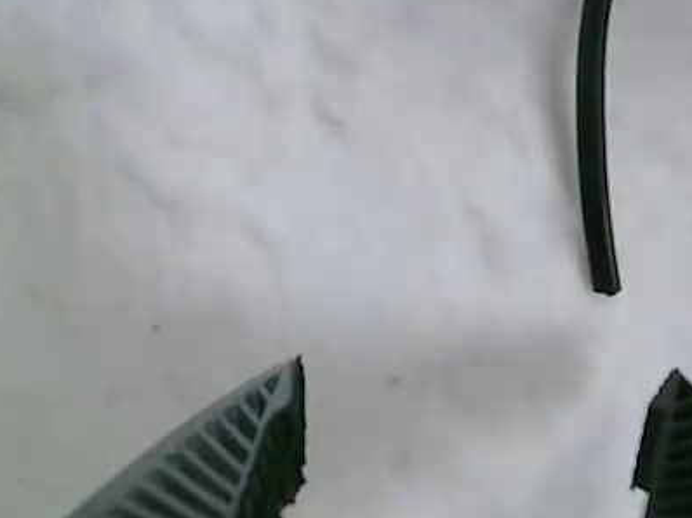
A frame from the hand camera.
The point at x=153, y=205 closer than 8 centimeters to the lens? no
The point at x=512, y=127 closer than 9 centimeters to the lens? no
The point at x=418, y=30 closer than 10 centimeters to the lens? no
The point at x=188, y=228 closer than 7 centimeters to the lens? no
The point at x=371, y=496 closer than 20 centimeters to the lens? yes
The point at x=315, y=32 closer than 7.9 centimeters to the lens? no
